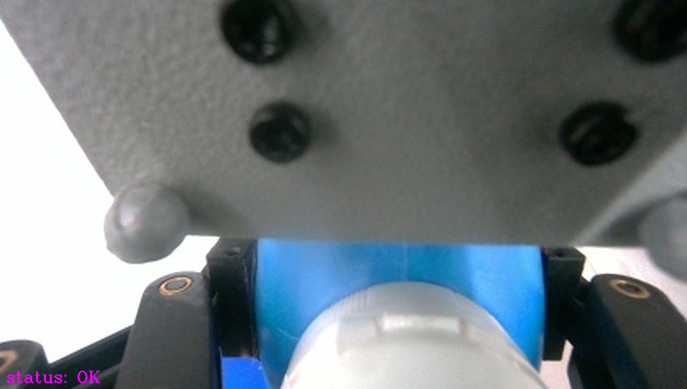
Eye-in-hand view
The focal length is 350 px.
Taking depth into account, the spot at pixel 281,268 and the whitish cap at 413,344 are 3.1 cm apart.
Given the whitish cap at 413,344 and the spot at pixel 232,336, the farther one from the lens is the spot at pixel 232,336.
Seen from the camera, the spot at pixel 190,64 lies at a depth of 4.2 cm.
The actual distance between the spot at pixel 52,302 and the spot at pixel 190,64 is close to 44.2 cm.
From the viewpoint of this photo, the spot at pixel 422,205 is 5.2 cm away.
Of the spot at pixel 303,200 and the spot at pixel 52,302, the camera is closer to the spot at pixel 303,200.
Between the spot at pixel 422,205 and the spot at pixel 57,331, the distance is 46.1 cm.
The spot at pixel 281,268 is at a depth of 7.2 cm.
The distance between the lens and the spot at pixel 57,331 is 36.3 cm.
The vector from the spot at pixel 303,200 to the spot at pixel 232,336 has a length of 4.5 cm.
